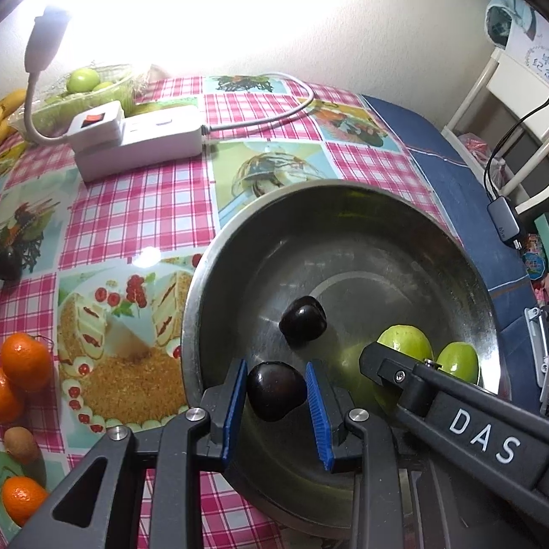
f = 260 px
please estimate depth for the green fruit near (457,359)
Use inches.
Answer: 5 in.
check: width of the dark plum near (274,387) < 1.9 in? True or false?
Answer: True.
